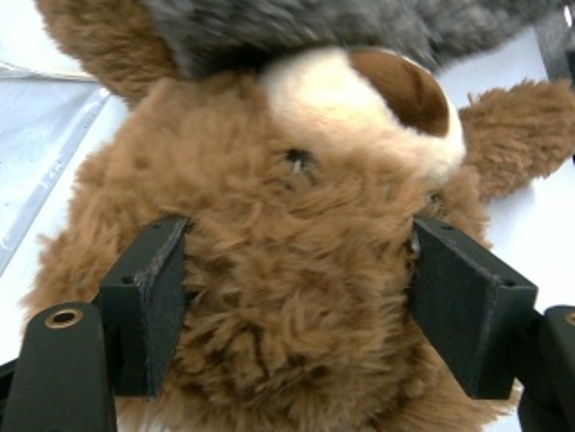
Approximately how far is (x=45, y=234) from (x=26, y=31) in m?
0.233

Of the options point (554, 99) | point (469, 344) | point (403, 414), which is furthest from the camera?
point (554, 99)

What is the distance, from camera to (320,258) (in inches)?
3.37

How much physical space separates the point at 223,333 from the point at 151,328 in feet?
0.066

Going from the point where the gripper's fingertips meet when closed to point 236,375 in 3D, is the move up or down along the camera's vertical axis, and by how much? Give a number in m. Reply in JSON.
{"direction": "down", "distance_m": 0.027}

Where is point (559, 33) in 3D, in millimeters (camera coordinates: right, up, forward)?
(892, 599, 1333)

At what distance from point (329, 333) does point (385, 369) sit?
2.0 cm

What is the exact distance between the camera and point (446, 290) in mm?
78

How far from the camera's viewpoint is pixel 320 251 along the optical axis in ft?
0.281

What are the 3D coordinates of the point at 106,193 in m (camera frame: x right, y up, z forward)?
(-0.044, 0.005, 0.093)

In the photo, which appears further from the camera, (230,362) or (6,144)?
(6,144)

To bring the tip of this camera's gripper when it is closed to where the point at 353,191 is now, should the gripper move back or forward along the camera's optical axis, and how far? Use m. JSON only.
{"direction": "back", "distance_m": 0.026}

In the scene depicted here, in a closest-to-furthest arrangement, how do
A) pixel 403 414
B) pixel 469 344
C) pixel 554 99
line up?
pixel 469 344, pixel 403 414, pixel 554 99

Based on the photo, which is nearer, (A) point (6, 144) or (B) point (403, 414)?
(B) point (403, 414)

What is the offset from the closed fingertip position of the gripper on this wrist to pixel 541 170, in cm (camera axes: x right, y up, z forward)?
(10.6, 2.7, 5.9)

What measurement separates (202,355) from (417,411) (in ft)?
0.181

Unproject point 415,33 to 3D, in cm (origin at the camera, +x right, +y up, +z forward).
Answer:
(3.9, 5.6, 12.2)

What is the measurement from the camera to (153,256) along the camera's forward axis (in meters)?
0.073

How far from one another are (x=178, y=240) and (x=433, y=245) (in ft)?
0.178

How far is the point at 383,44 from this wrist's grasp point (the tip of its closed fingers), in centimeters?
6.4

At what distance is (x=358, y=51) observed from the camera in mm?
111

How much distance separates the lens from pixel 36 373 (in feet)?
0.161

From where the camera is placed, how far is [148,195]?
91 millimetres

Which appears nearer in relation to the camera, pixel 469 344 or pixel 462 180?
pixel 469 344

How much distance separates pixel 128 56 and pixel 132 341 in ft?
0.368

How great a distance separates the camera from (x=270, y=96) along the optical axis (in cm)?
10.7

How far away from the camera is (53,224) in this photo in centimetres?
21.8
